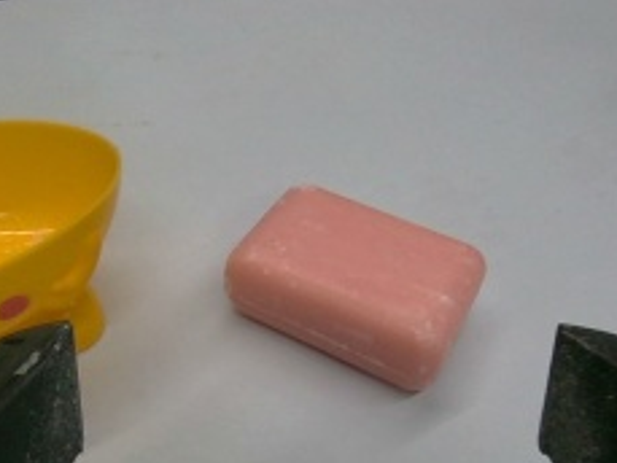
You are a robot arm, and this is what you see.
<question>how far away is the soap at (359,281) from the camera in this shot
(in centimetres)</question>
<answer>18.3 centimetres</answer>
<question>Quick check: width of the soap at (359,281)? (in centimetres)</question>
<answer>7.3 centimetres</answer>
